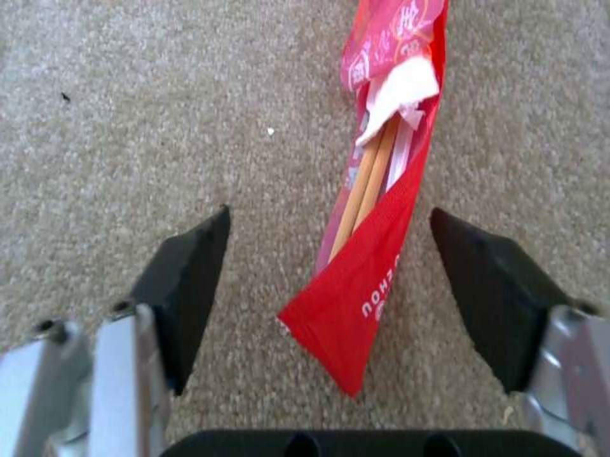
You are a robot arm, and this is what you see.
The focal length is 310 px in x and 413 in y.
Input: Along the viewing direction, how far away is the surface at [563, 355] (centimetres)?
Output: 7.4cm
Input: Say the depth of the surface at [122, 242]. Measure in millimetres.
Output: 151mm
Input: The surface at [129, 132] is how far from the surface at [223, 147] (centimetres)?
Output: 5.5cm
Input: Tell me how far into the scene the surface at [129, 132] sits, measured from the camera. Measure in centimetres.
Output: 17.8cm
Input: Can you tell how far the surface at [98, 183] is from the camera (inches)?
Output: 6.5in
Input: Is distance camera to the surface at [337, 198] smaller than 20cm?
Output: yes
